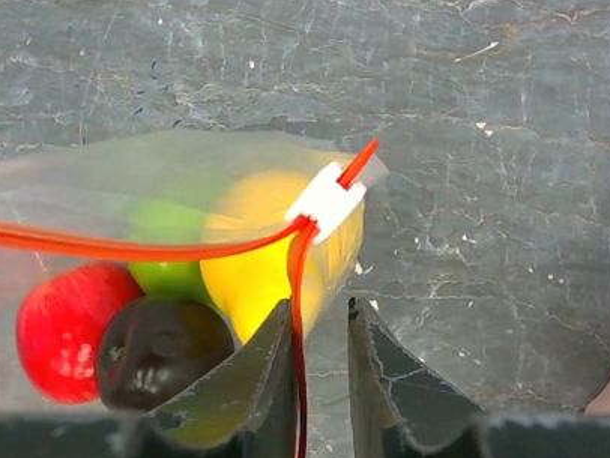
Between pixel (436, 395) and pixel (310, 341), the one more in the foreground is pixel (436, 395).
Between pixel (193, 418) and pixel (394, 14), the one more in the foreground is pixel (193, 418).
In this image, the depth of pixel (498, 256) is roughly 0.375 m.
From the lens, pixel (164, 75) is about 0.408 m away.
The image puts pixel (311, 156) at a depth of 0.391 m.
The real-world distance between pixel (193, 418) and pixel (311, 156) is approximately 0.324 m.
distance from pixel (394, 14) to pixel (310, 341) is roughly 0.233 m
